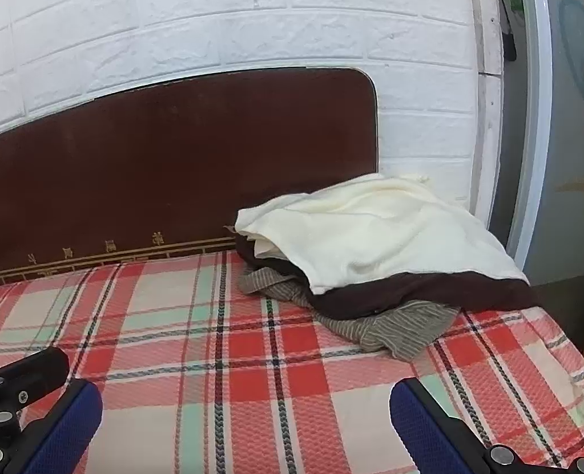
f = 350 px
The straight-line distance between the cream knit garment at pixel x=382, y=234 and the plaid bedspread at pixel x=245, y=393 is 20.4 centimetres.
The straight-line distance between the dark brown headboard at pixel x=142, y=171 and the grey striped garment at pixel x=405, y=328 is 37.0 centimetres.
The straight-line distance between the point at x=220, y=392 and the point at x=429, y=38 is 55.0 centimetres.
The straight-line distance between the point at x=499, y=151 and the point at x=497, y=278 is 29.7 centimetres.
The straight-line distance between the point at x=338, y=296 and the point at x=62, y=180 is 39.7 centimetres.
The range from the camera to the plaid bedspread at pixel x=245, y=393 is 26.6 centimetres.
